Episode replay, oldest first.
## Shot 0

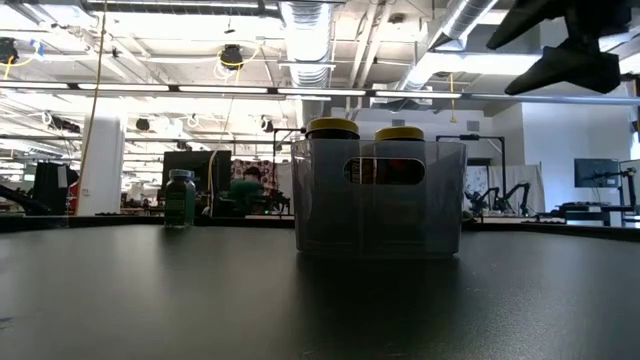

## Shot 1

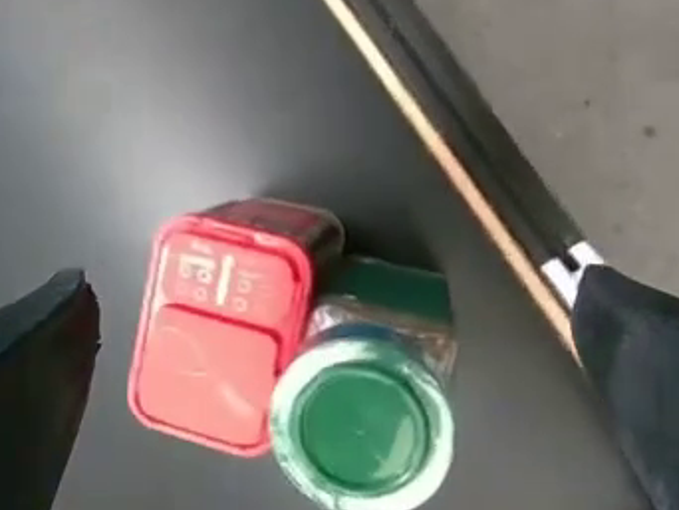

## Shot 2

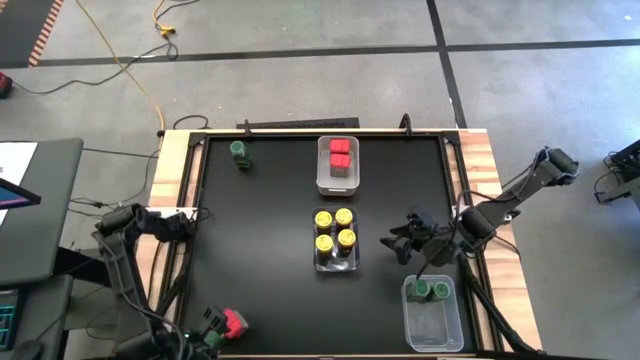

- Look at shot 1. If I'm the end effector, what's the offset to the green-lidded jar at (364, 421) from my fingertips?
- 0.4 inches right, 1.8 inches down, 1.1 inches forward
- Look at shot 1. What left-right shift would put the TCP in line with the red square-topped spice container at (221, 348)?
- 1.0 inches left
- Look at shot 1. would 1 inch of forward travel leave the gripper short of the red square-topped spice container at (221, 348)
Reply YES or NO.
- YES
